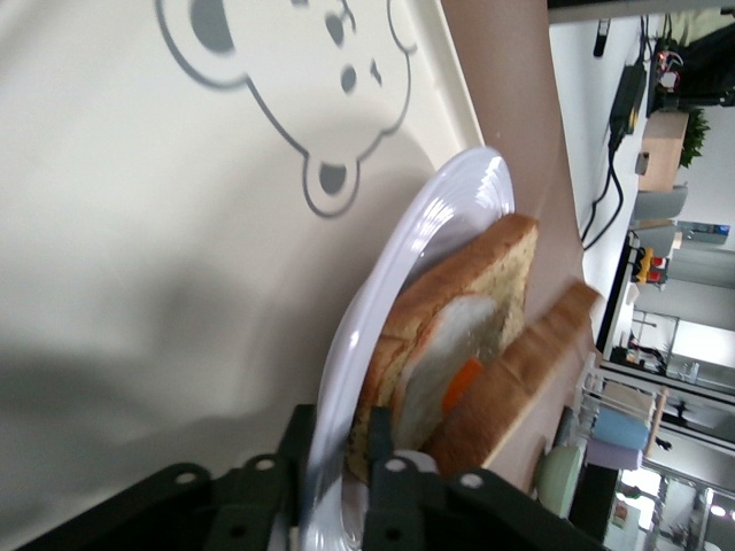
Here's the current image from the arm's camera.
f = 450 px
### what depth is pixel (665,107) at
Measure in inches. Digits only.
47.4

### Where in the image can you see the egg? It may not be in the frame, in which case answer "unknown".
(453,363)

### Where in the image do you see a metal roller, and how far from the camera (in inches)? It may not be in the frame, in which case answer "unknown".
unknown

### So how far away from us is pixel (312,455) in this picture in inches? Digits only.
5.0

